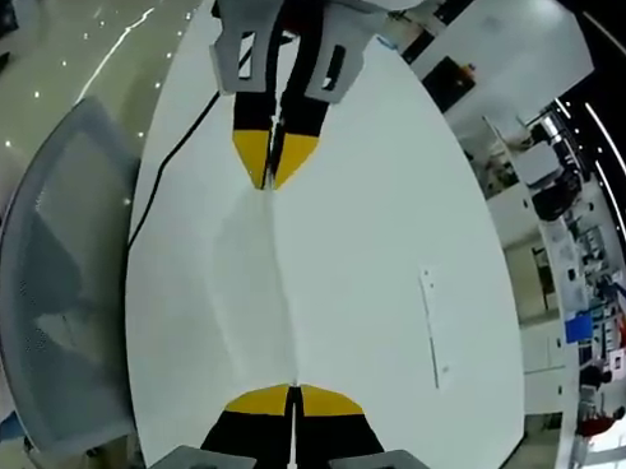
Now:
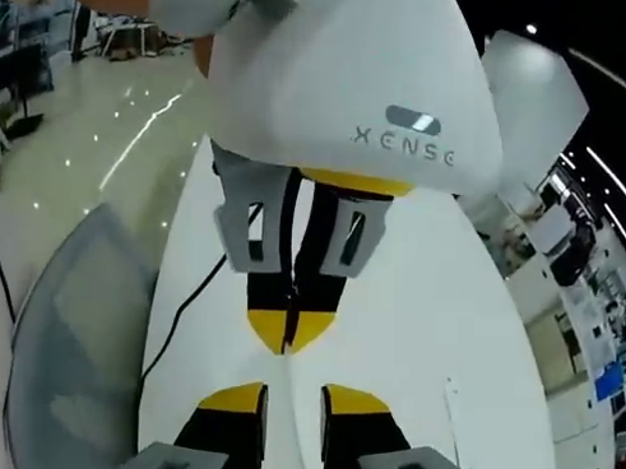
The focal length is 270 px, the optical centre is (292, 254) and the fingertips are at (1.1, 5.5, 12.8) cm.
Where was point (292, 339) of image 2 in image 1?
[276, 167]
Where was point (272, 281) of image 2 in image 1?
[257, 102]
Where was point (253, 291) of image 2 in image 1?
[239, 112]
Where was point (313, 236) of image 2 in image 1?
[299, 67]
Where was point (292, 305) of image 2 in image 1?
[276, 131]
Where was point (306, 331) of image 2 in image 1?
[290, 157]
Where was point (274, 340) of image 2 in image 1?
[257, 167]
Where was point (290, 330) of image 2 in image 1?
[273, 155]
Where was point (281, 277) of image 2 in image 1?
[266, 97]
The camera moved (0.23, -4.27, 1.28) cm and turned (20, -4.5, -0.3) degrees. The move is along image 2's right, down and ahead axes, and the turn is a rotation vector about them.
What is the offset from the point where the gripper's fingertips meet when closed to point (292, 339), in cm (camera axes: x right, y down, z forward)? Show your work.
Same point in image 1: (276, 167)
Lens distortion: too large to triangulate
Depth: about 15.3 cm
Right of the camera: about 0.0 cm
Down from the camera: about 5.0 cm
From the fingertips = (right, down, depth) - fingertips = (0.0, 5.0, 15.3) - (1.1, 5.5, 12.8) = (-1.1, -0.5, 2.5) cm
Would the fingertips close on that exact spot? no
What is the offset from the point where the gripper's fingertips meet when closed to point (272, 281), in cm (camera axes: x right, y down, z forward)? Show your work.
Same point in image 1: (257, 102)
Lens distortion: too large to triangulate
Depth: about 13.7 cm
Right of the camera = (x - centre x) * depth / focal length = (272 - 292) * 13.7 / 270 = -1.0 cm
Down from the camera = (y - centre y) * depth / focal length = (281 - 254) * 13.7 / 270 = 1.4 cm
From the fingertips = (right, down, depth) - fingertips = (-1.0, 1.4, 13.7) - (1.1, 5.5, 12.8) = (-2.1, -4.1, 0.9) cm
Would the fingertips close on that exact spot? no
